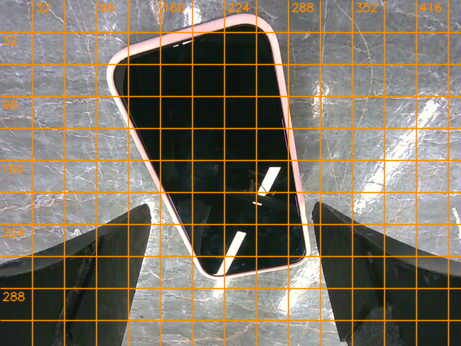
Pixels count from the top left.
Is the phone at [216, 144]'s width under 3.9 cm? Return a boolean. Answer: False
